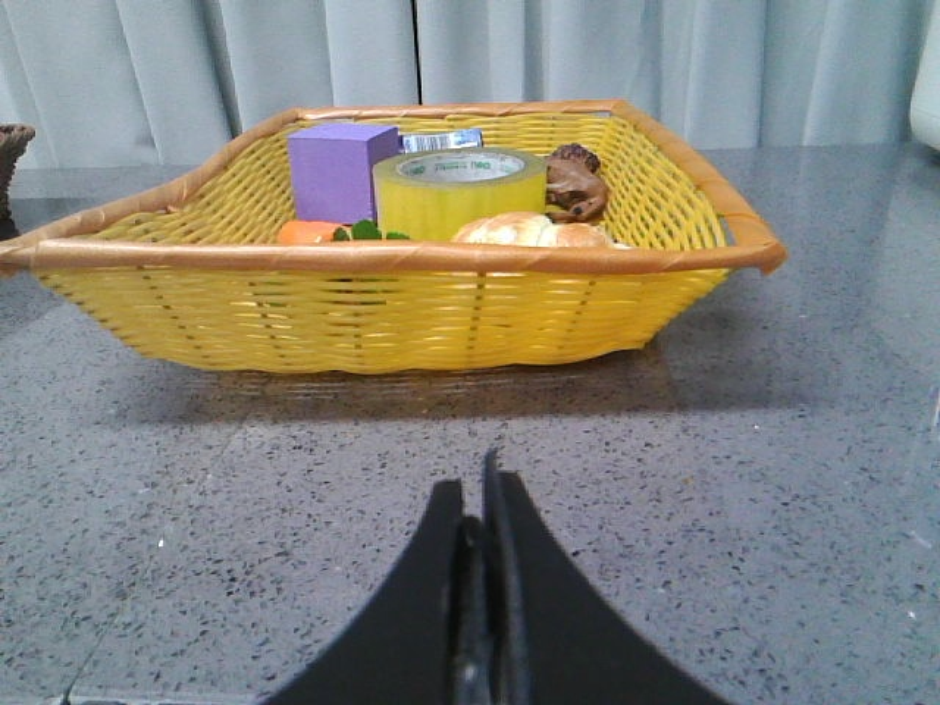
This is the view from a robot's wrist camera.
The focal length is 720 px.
tool-frame planar TCP move to the tape at (x=458, y=193) (millimetres; use signs: + is right and down) = (-9, -2)
the purple box at (x=341, y=165) left or right of hand = left
range to the yellow basket at (x=398, y=287) from gripper tips (millimetres) = 158
wrist cam up-down from the tool axis to the purple box at (x=341, y=165) (millimetres; use signs: + is down) = -6
